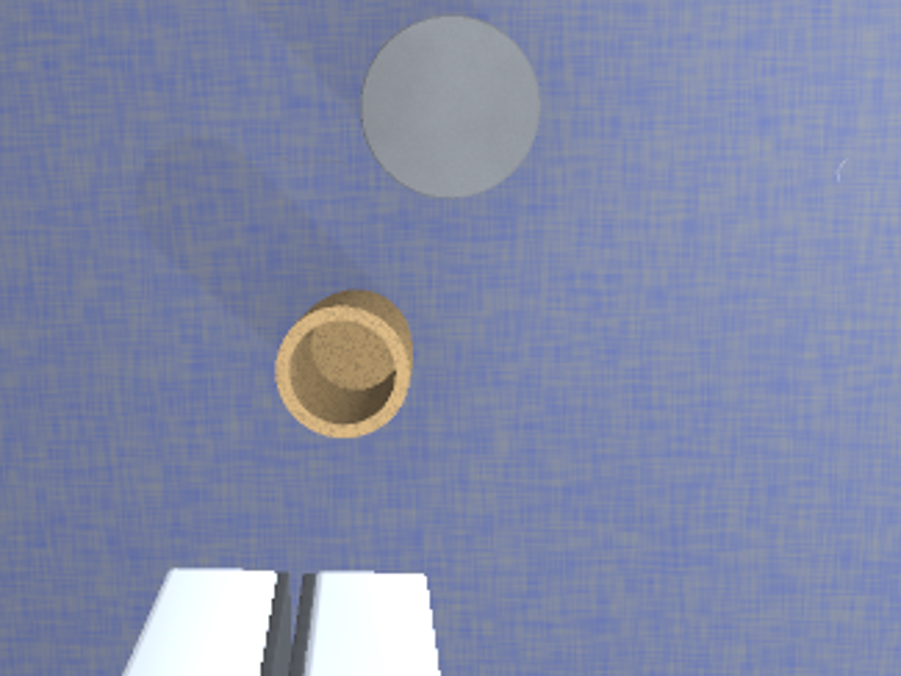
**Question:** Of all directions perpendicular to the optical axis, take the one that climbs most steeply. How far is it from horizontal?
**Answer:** 11 degrees

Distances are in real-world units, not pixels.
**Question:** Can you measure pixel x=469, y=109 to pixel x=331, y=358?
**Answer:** 10.9 centimetres

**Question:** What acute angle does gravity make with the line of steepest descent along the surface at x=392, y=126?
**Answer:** 90 degrees

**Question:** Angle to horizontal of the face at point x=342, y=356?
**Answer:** 0 degrees

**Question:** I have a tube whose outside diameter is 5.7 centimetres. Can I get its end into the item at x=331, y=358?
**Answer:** nope

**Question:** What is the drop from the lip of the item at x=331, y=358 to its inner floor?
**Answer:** 4.2 centimetres

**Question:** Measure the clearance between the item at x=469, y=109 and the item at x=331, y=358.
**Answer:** 3.9 centimetres

